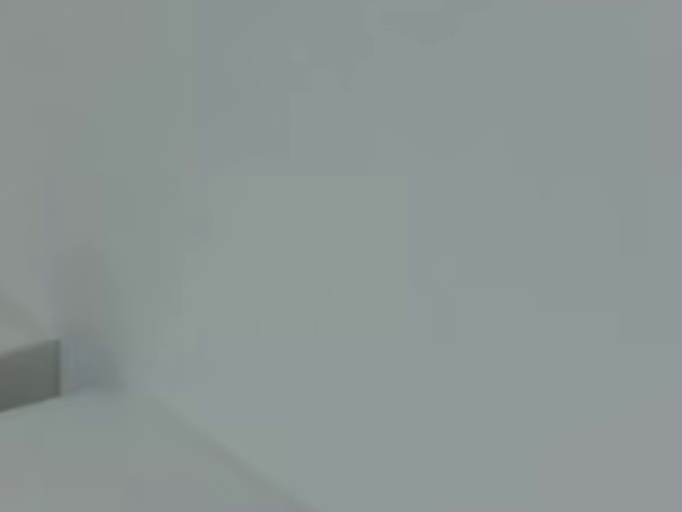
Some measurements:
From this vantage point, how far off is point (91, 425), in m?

0.492 m

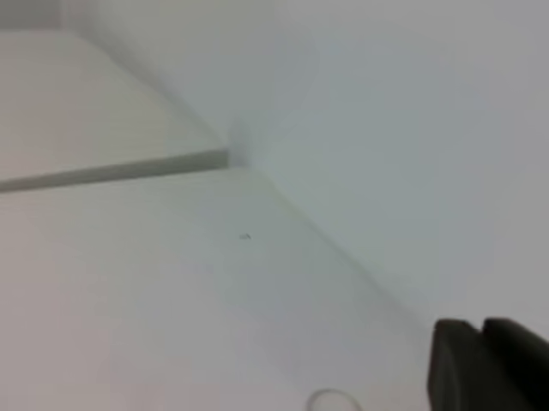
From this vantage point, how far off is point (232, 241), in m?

0.437 m

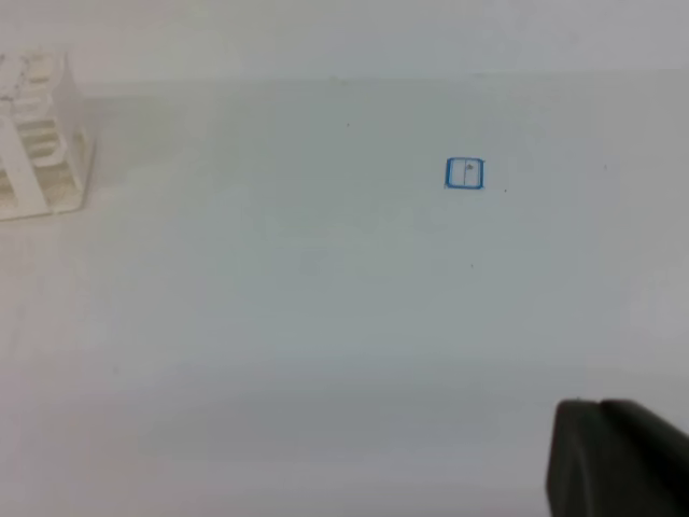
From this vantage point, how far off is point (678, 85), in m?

0.579 m

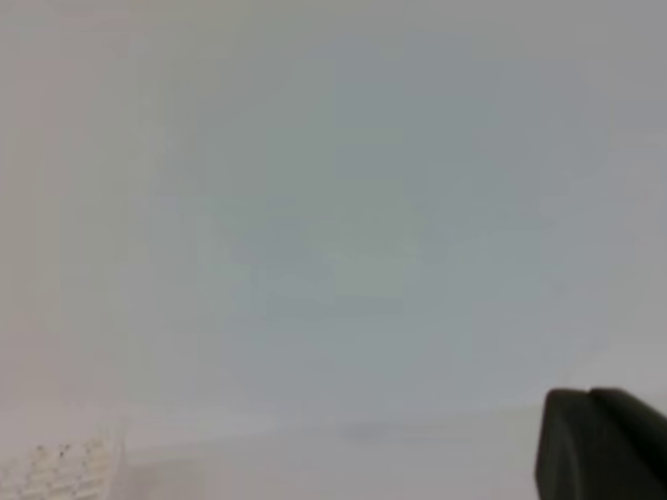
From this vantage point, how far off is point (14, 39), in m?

0.500 m

